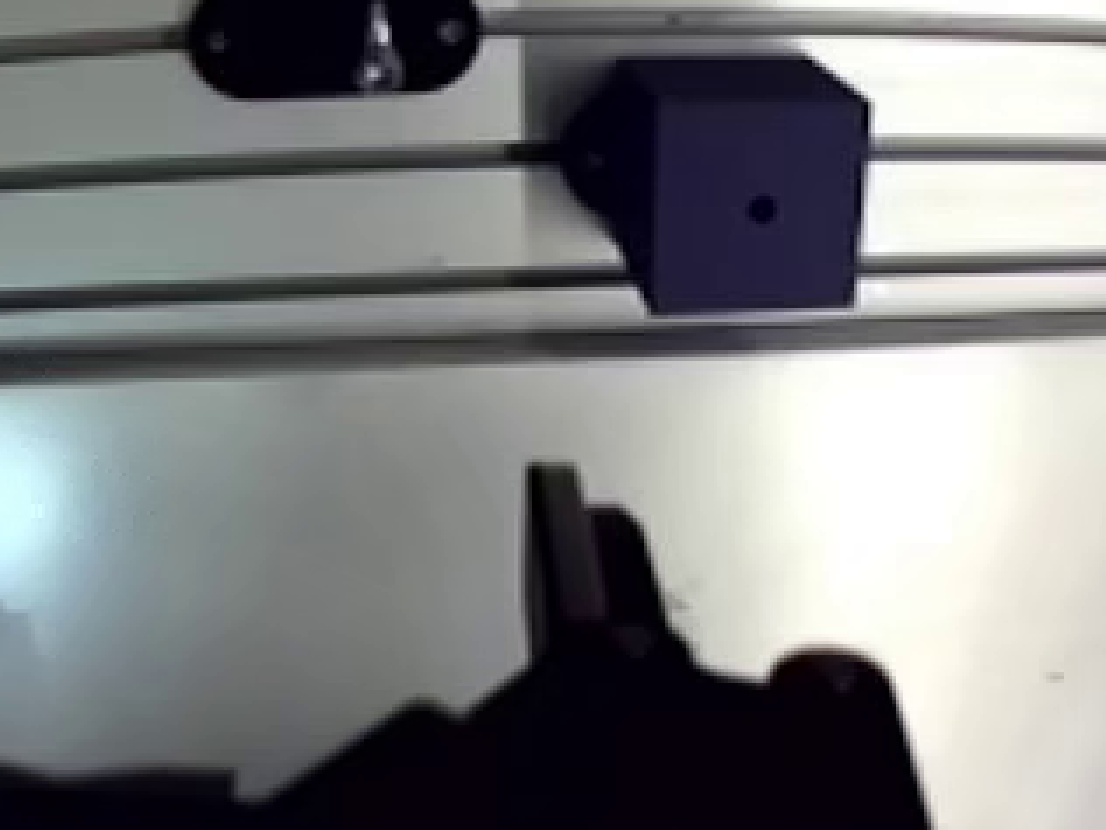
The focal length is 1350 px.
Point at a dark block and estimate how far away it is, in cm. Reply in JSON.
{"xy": [712, 141], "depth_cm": 42.7}
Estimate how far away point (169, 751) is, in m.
0.596
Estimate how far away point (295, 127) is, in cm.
49.0
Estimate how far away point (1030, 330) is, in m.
0.537
